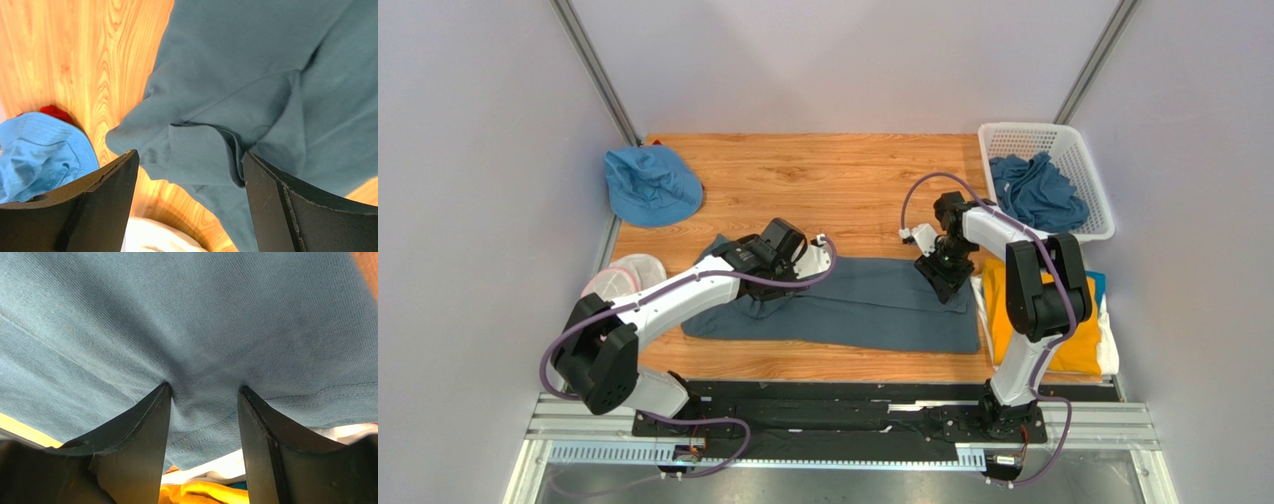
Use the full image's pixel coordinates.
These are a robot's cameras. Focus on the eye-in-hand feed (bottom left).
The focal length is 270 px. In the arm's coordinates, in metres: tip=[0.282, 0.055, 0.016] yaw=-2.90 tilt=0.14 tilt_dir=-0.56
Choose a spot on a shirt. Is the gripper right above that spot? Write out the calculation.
Shirt: at (159, 290)
Where the gripper would land: (203, 389)
Offset right in the image ≈ -0.017 m
Offset up in the image ≈ 0.060 m
Image right, in the arm's axes = (cos(yaw), sin(yaw)) = (cos(-2.90), sin(-2.90)) = (-0.971, -0.239)
Image up, in the arm's axes = (-sin(yaw), cos(yaw)) = (0.239, -0.971)
Move = offset right × image right + offset up × image up = -0.017 × (-0.971, -0.239) + 0.060 × (0.239, -0.971) = (0.031, -0.054) m
Target = tip + move = (0.282, 0.055) + (0.031, -0.054) = (0.313, 0.001) m
Distance to move = √(0.031² + (-0.054)²) = 0.062 m
Lined up (within 0.02 m)? 0.062 ≥ 0.02, so no
